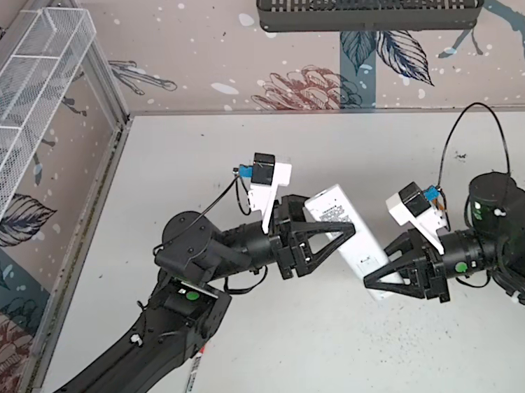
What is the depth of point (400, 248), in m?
0.68
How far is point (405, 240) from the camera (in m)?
0.68
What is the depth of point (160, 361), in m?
0.55
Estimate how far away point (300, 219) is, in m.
0.69
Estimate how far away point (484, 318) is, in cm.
90.2
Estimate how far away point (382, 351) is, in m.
0.87
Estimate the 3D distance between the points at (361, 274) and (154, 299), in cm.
25.7
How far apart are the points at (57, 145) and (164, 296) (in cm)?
60.3
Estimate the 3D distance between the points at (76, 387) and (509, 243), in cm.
48.2
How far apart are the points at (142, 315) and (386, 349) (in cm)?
45.5
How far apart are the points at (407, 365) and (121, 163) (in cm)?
76.5
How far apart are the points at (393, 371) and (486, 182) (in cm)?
40.4
